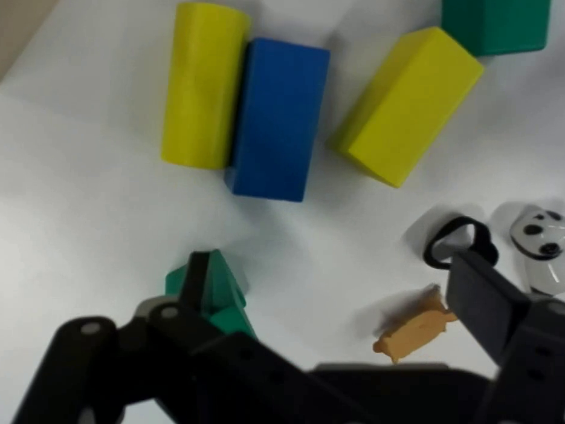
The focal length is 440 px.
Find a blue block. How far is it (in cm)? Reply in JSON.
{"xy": [286, 68], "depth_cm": 16.5}
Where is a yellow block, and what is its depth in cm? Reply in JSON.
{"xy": [429, 72], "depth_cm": 17.5}
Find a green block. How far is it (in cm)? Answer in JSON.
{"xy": [493, 17], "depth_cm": 17.5}
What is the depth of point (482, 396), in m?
0.078
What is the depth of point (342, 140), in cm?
19.1
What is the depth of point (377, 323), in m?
0.237
